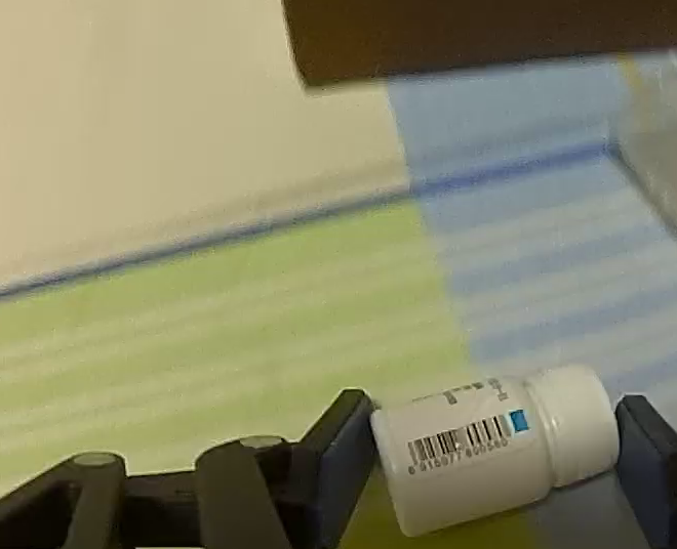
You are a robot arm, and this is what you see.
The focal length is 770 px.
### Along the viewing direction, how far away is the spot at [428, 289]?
About 17.9 centimeters.

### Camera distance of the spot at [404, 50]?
About 18.9 centimeters.

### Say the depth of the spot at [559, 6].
About 17.8 centimeters.

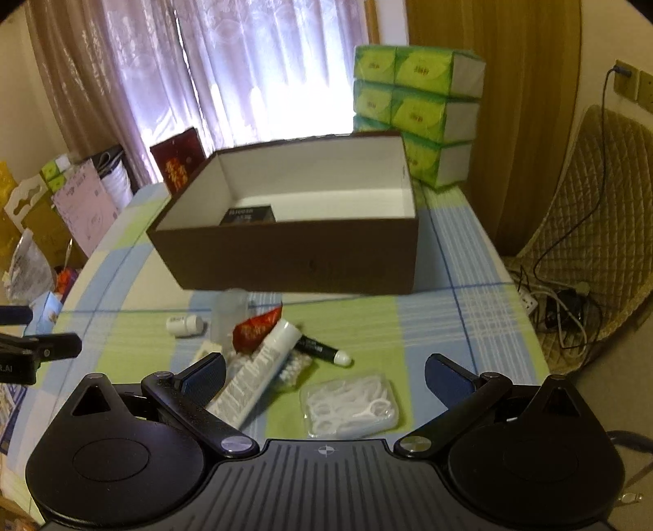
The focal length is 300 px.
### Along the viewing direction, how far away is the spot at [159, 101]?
About 115.3 centimeters.

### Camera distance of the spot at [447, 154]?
About 44.5 centimeters.

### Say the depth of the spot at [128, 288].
About 45.0 centimeters.

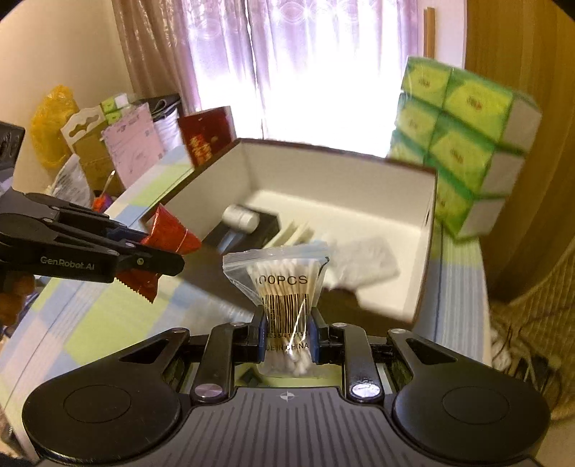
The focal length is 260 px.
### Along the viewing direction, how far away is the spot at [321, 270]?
About 14.0 centimeters.

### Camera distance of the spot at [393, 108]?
About 107.3 centimeters.

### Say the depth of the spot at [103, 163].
About 97.4 centimeters.

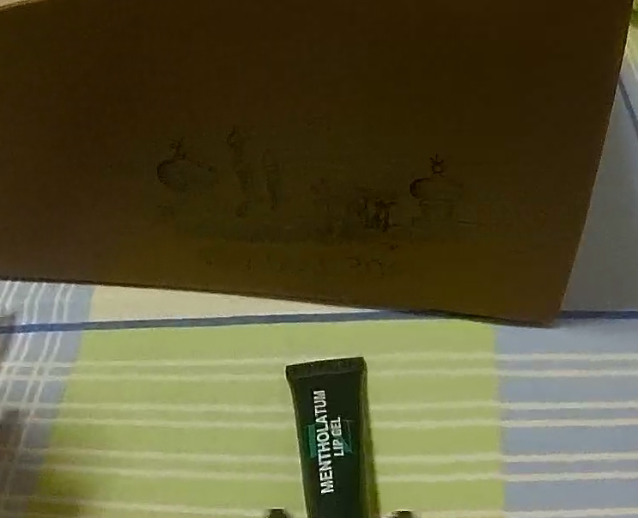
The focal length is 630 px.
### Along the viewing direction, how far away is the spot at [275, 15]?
About 13.2 centimeters.

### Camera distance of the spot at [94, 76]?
About 15.4 centimeters.

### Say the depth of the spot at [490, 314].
About 19.6 centimeters.

